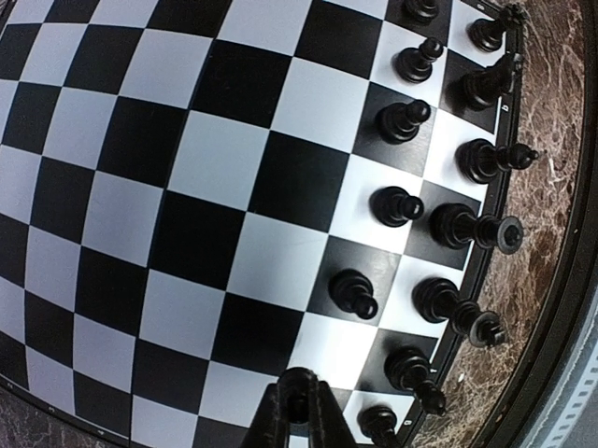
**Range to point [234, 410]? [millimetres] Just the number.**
124

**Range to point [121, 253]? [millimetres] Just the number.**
115

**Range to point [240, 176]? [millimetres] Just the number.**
116

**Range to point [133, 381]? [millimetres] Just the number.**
120

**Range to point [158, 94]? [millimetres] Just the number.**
111

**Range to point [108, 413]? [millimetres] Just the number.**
121

